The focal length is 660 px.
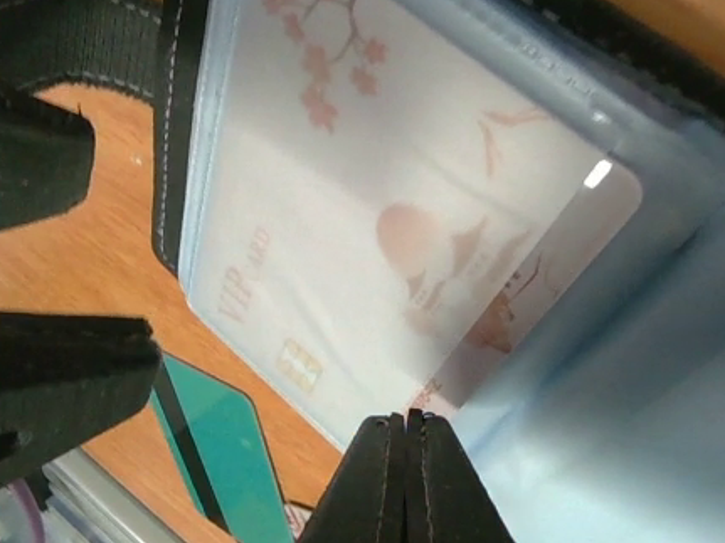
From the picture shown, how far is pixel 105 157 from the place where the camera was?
151mm

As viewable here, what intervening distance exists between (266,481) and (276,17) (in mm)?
147

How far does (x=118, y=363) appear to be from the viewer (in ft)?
0.24

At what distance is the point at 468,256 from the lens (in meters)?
0.08

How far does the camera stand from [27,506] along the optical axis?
41.6cm

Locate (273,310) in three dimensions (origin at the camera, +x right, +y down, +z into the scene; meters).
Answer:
(-0.016, 0.007, 0.120)

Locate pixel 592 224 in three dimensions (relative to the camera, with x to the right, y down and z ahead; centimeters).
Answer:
(2.5, -0.5, 6.9)

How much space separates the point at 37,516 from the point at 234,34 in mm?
417

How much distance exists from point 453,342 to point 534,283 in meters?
0.02

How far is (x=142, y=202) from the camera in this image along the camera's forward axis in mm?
152

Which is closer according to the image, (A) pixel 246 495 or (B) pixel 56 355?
(B) pixel 56 355

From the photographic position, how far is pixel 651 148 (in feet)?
0.20

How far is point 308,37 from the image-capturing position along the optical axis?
8.1 cm

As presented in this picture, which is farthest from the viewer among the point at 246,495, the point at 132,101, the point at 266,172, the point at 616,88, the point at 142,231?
the point at 246,495

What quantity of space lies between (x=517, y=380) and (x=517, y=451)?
12 mm

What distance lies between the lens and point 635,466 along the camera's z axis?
0.267 ft

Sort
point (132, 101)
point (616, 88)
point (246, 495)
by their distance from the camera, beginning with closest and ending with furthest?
1. point (616, 88)
2. point (132, 101)
3. point (246, 495)

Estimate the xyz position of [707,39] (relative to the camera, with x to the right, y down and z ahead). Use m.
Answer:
(0.034, -0.023, 0.062)

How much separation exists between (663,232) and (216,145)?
0.226 feet

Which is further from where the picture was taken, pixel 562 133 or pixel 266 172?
pixel 266 172

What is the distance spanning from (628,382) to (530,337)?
0.01 m

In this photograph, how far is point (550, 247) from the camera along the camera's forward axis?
74mm

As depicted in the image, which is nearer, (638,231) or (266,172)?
(638,231)
